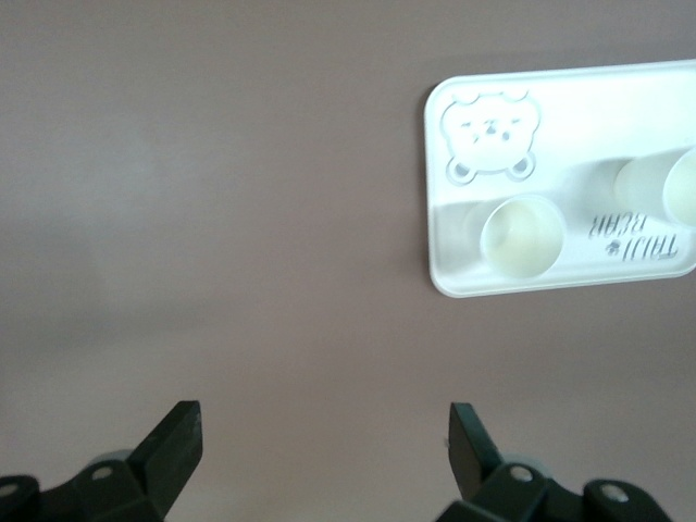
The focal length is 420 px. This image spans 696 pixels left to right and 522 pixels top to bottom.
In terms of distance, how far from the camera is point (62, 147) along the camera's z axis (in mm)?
407

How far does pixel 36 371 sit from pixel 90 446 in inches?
4.12

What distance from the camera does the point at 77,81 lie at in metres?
0.40

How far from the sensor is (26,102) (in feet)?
1.30

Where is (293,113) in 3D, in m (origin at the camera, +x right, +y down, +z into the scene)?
(-0.057, -0.150, 0.413)

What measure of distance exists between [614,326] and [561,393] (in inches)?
3.89

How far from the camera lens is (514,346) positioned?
481 mm

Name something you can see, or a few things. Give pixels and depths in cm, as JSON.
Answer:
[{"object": "tray", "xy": [564, 108], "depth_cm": 42.5}]

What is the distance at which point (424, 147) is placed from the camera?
42.8 centimetres

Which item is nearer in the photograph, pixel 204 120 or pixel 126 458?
pixel 126 458

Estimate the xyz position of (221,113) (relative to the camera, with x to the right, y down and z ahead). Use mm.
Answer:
(-127, -148, 409)

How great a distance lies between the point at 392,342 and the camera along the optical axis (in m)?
0.47

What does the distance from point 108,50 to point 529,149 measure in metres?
0.42

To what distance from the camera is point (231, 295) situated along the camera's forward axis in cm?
44.9

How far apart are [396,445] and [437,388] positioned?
0.09 m

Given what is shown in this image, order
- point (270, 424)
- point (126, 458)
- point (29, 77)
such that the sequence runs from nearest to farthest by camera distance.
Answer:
point (126, 458), point (29, 77), point (270, 424)

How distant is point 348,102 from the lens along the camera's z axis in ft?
1.36
